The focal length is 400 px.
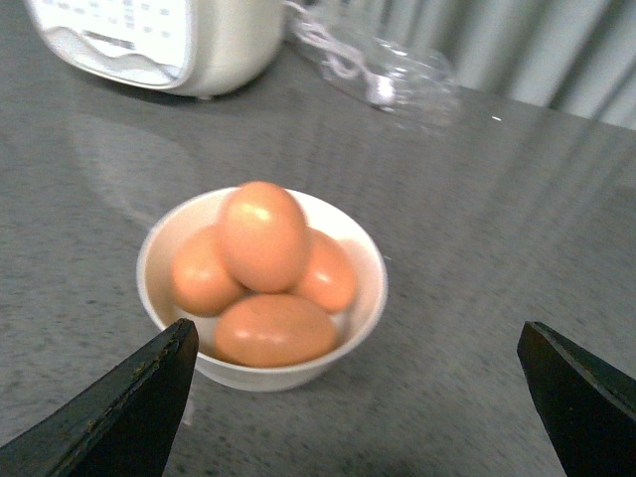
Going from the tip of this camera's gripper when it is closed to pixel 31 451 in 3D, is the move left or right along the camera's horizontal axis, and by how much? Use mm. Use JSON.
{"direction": "left", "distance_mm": 51}

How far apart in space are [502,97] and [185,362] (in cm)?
60.6

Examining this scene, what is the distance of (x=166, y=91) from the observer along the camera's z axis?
36.4 cm

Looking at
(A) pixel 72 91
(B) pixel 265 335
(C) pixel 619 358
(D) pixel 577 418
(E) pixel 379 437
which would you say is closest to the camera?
(D) pixel 577 418

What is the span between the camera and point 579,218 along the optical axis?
0.364 metres

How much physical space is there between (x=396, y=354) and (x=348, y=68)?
1.283 feet

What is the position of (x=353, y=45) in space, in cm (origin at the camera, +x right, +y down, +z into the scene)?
(4.4, -25.3, 50.1)

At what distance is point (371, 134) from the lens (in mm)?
411

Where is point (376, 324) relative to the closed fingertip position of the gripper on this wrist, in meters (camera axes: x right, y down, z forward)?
(0.026, 0.026, 0.135)

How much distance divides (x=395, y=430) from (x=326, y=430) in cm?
3.4

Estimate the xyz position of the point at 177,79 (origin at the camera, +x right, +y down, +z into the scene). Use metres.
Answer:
(-0.122, -0.142, 0.340)

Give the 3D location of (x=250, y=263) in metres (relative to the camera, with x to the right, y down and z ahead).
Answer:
(-0.029, 0.009, 0.171)

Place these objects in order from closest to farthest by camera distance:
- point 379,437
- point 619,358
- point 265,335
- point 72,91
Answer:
point 265,335
point 379,437
point 619,358
point 72,91

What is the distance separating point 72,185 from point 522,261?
13.22 inches

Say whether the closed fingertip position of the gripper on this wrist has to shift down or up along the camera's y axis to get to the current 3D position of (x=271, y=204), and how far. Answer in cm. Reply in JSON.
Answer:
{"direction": "up", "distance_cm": 3.9}

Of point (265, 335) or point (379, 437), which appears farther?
point (379, 437)

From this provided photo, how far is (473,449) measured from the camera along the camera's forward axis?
0.190 meters

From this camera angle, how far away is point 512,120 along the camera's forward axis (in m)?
0.509

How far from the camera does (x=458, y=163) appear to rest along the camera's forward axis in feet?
1.311

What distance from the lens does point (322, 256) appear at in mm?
208

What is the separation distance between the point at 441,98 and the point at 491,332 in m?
0.301

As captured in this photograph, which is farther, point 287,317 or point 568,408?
point 287,317

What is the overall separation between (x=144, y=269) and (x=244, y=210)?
0.054 meters

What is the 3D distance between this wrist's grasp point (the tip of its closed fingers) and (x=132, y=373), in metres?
0.050

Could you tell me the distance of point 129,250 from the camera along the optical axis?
9.56 inches

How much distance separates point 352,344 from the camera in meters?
0.166

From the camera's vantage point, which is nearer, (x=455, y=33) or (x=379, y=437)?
(x=379, y=437)
